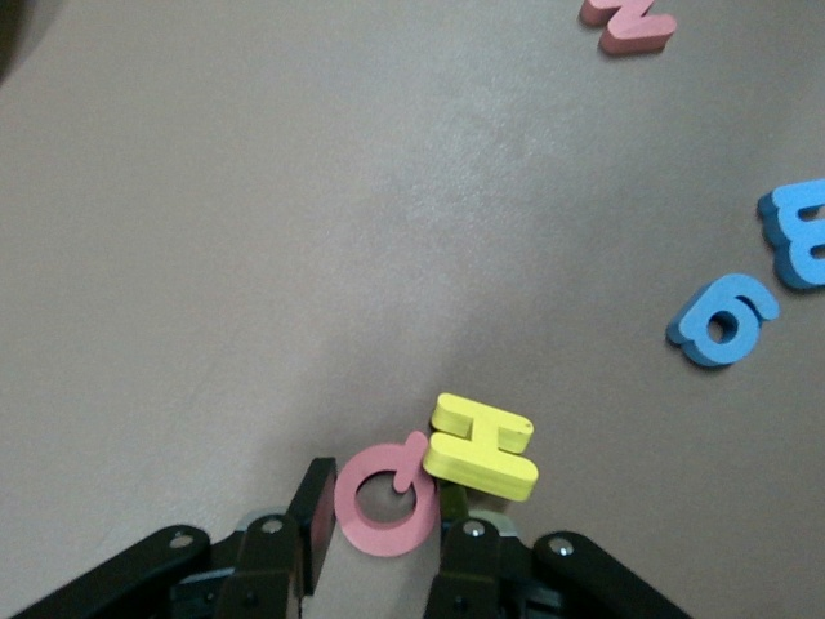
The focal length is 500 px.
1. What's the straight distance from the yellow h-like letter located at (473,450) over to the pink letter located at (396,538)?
About 38 millimeters.
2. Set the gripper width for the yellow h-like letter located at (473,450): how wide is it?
About 31 millimeters.
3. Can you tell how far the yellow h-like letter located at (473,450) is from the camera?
About 140 millimeters.
